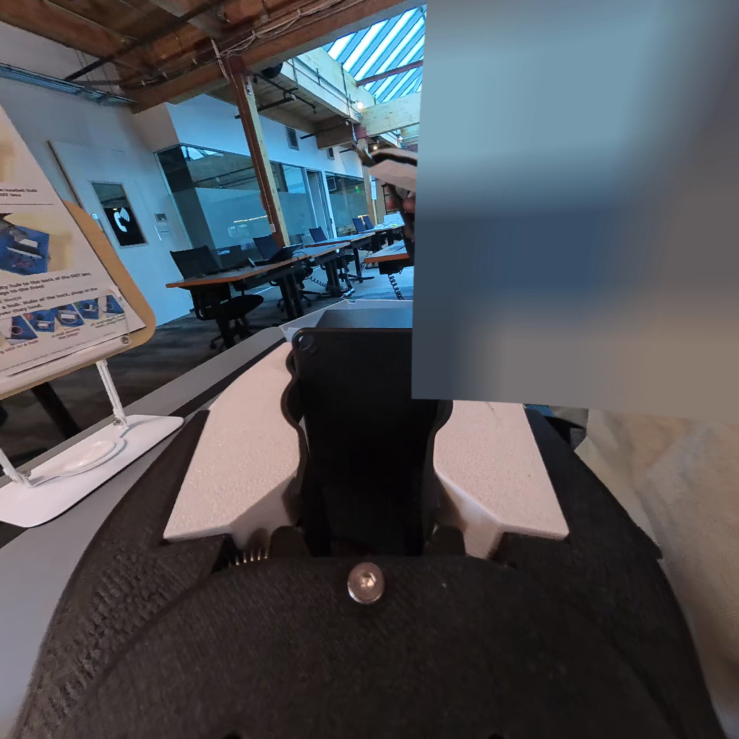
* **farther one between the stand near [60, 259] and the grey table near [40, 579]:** The stand
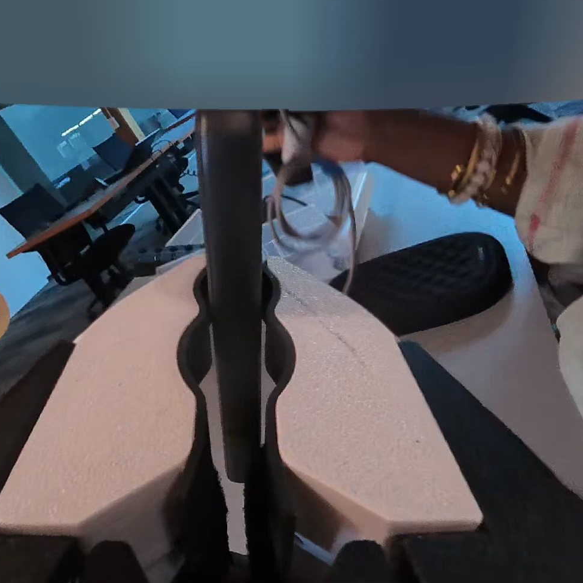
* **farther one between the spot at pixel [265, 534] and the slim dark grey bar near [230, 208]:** The spot at pixel [265, 534]
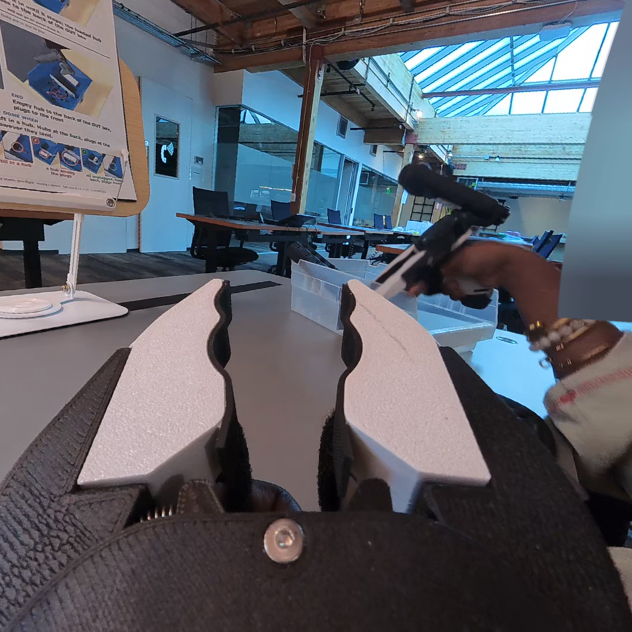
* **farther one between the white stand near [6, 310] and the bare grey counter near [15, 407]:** The white stand
